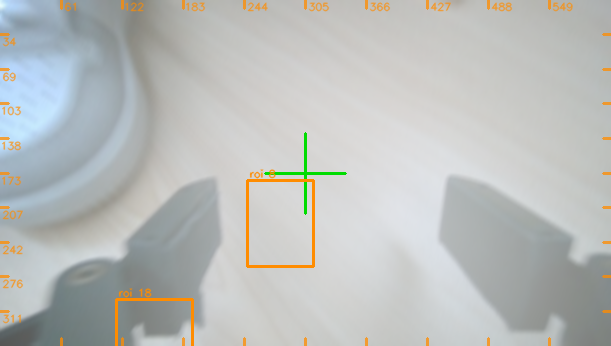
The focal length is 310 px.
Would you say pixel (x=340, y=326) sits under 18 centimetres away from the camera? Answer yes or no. Yes
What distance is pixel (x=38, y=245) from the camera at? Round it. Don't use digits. Twelve centimetres
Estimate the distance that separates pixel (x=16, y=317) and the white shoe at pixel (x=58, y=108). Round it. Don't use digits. Seven centimetres
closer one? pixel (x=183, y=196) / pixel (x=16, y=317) Pixel (x=183, y=196)
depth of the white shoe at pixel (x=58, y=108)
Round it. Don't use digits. Eleven centimetres
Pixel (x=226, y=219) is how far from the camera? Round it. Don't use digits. Twelve centimetres
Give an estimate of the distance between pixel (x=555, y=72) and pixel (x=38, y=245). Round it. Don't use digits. Twenty-five centimetres
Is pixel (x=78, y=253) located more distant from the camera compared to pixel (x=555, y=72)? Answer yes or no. No
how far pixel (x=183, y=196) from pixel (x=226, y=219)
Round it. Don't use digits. Five centimetres
